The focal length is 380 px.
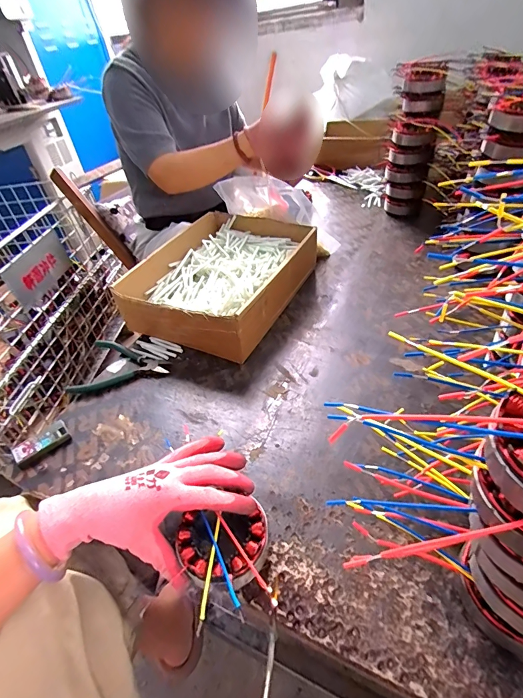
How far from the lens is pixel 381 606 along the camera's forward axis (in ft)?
1.081

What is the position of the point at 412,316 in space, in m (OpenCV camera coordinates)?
(0.248, -0.053, 0.616)

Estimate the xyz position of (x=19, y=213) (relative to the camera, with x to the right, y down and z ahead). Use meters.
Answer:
(-0.860, -0.479, 1.332)

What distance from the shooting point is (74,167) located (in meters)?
1.855

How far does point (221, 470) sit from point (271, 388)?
0.571 feet

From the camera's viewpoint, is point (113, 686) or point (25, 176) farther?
point (25, 176)

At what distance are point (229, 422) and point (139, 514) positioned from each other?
177 millimetres

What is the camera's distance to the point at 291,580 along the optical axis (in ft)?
1.156

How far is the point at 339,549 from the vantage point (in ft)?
1.208

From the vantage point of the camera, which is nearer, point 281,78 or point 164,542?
point 164,542

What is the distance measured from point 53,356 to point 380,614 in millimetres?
1091

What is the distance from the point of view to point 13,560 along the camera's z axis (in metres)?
0.320

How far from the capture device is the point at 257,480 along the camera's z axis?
428mm

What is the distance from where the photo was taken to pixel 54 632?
366 mm

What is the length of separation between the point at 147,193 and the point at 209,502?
86.2cm

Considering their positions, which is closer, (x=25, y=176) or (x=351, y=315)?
(x=351, y=315)

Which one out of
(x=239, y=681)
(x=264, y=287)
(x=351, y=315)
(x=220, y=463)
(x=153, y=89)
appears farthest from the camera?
(x=153, y=89)

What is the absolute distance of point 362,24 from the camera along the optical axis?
5.019 feet

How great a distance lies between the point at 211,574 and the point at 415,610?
179 mm

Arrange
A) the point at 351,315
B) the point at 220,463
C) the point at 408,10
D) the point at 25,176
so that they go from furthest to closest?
the point at 25,176 → the point at 408,10 → the point at 351,315 → the point at 220,463

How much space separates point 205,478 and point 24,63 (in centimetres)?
179.7

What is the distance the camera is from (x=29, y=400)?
1053mm

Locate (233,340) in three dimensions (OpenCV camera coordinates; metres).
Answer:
(-0.041, -0.012, 0.542)
